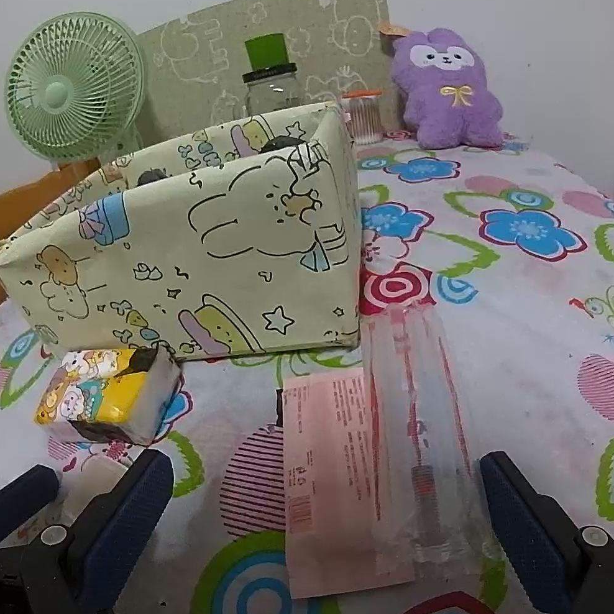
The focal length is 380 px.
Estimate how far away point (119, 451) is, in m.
0.161
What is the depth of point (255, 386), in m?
0.177
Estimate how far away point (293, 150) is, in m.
0.121
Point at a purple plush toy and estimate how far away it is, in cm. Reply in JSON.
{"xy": [452, 108], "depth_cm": 39.3}
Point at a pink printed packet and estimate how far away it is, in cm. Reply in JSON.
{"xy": [334, 472], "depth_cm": 13.1}
